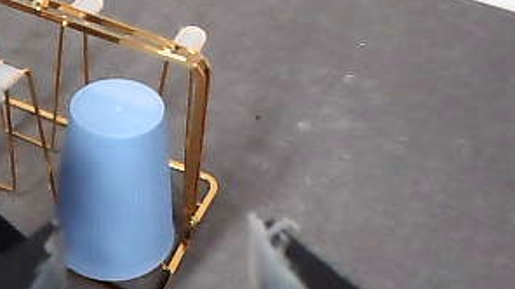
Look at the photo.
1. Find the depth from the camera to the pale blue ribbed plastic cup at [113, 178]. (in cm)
44.7 centimetres
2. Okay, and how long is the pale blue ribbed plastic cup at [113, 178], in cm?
12.7 centimetres
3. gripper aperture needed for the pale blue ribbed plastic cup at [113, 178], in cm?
6.6 centimetres
